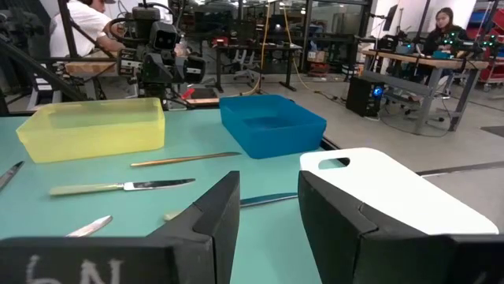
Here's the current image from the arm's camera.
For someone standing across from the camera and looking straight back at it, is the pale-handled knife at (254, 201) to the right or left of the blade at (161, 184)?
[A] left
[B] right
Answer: [A] left
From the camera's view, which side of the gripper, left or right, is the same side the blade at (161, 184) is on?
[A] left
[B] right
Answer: [A] left
